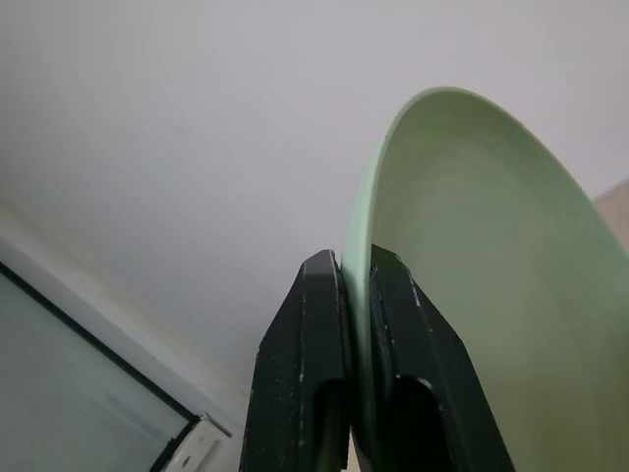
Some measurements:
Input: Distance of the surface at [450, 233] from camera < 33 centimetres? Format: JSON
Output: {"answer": true}
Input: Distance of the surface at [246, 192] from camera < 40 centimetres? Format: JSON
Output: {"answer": false}
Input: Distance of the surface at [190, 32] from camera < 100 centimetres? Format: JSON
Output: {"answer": true}
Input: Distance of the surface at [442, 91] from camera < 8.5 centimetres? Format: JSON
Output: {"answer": false}
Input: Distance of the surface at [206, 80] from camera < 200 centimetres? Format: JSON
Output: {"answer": true}
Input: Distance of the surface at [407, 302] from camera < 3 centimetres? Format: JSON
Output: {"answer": false}
